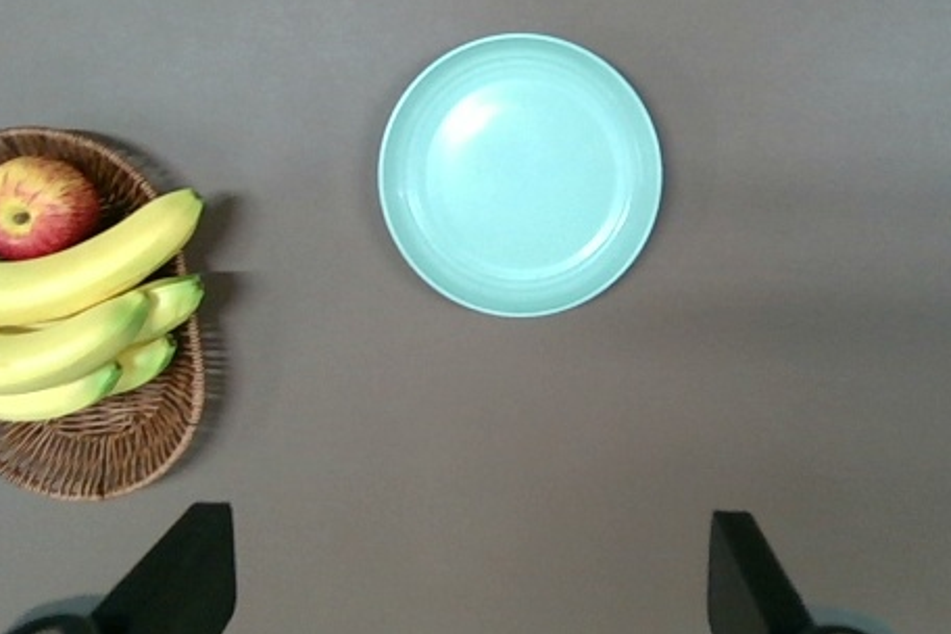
1. What is the lateral distance, with direction, from the gripper tips to the plate near (520, 159), in cm?
Should be 0.7 cm right.
2. Seen from my wrist camera, is the plate near (520, 159) above or below my line, and how far, in cm?
Target offset 9.1 cm up.
3. Camera-to-plate near (520, 159) range, in cm?
58.5 cm, roughly.
